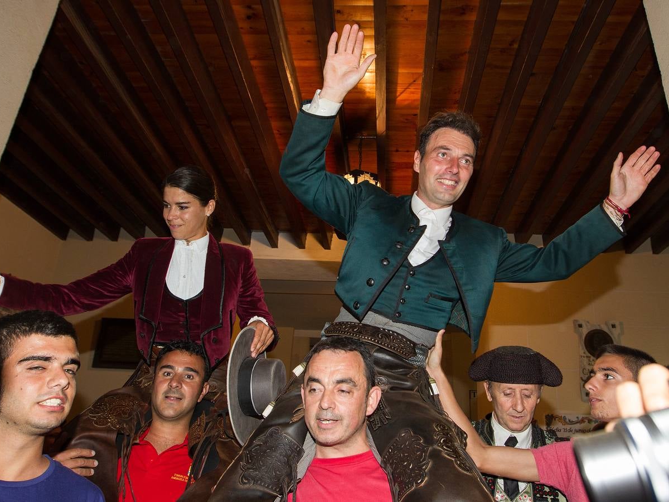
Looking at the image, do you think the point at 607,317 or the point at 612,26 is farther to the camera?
the point at 607,317

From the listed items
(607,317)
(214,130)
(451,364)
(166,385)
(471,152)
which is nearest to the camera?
(471,152)

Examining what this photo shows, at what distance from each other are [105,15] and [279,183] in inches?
86.5

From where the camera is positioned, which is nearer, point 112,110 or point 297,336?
point 112,110

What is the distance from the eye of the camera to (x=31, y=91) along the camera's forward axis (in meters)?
4.62

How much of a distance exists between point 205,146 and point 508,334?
3.93 m

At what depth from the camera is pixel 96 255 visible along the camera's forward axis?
736cm

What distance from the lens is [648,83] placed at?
434 cm

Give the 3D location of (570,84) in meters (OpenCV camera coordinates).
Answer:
(1.68, -1.19, 4.15)

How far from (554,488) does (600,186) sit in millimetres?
4050

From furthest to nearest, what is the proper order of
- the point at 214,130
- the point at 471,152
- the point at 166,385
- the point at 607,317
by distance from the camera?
the point at 607,317, the point at 214,130, the point at 166,385, the point at 471,152

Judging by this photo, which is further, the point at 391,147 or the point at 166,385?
the point at 391,147

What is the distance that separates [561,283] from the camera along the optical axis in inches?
268

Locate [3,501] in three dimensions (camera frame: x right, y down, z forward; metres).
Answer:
(-0.86, 0.65, 1.47)

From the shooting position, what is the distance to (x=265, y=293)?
8.75 metres

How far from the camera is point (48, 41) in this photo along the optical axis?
425 centimetres

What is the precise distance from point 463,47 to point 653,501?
398cm

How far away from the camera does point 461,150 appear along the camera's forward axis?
1.95 m

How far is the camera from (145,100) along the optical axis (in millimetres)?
4870

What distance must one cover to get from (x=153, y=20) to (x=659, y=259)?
6.11m

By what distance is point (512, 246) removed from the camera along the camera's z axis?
2056 millimetres

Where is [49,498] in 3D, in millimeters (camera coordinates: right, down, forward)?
(-777, 675, 1554)

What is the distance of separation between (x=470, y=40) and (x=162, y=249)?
2680mm
